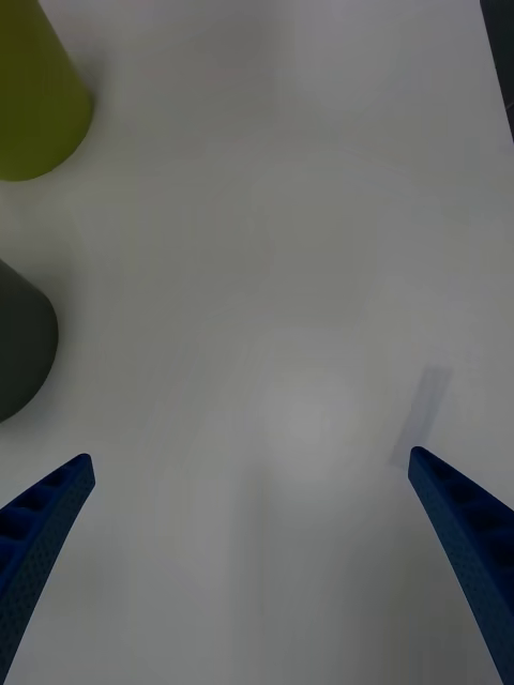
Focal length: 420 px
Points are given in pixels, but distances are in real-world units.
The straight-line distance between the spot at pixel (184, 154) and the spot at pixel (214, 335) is 0.206 m.
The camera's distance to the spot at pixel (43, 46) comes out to 0.401 m.
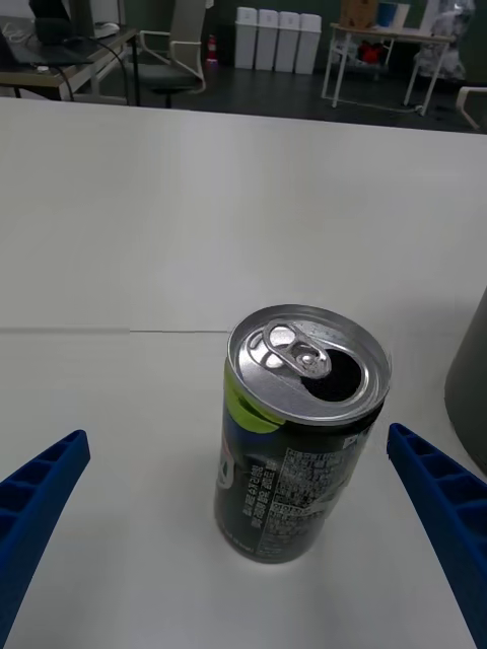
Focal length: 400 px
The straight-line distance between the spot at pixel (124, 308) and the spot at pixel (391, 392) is 0.199 m.
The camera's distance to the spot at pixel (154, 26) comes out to 3.994 m.
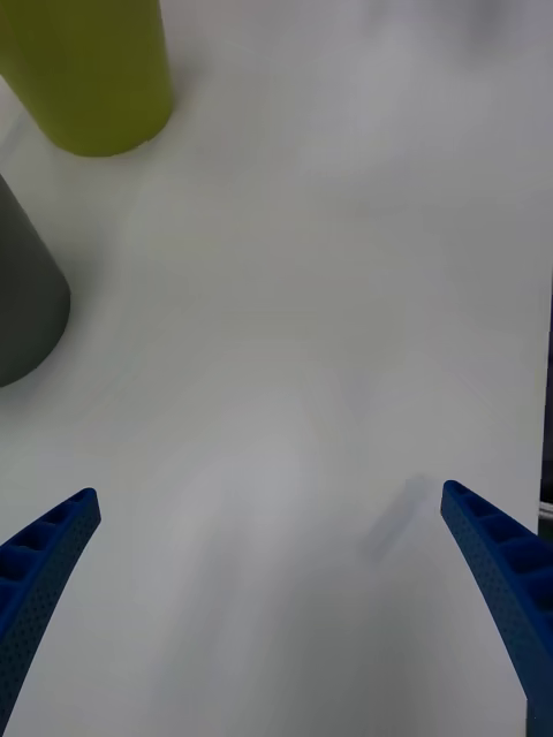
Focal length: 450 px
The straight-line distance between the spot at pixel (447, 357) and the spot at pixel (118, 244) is 0.333 m.
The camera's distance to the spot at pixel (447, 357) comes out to 0.399 m.
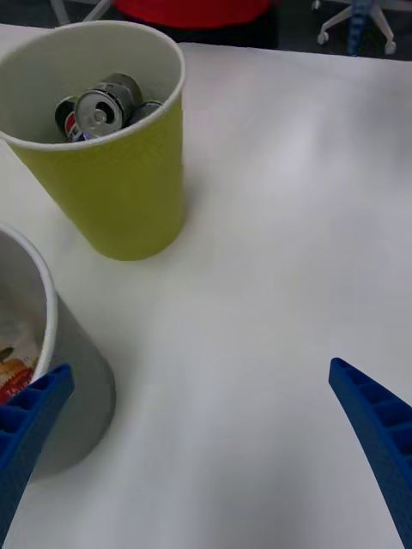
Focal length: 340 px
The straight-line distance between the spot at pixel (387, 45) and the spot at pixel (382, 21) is 0.143 m.
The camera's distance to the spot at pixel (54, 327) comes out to 0.203 m.
